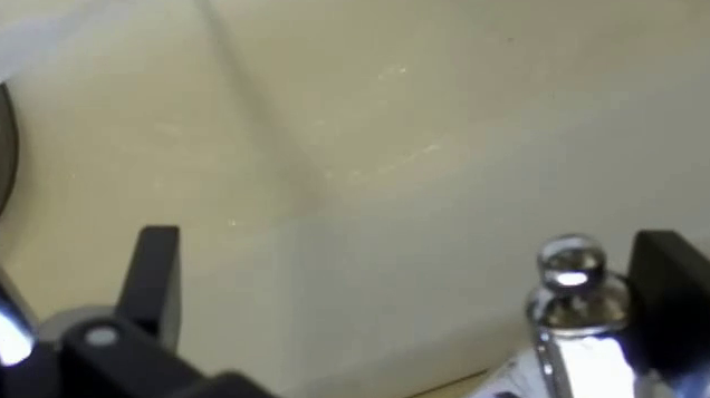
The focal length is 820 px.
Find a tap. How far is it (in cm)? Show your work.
Position in the image: (579, 301)
Endpoints: (538, 355), (636, 332)
Size in the image = √((636 − 538)² + (355 − 332)²) = 101 px
Real size ≈ 1.8 cm
Depth = focal length × real size / size in the image = 820 × 1.8 / 101 = 14.6 cm
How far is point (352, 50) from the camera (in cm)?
49.3
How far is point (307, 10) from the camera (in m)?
0.490
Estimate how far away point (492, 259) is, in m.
0.415
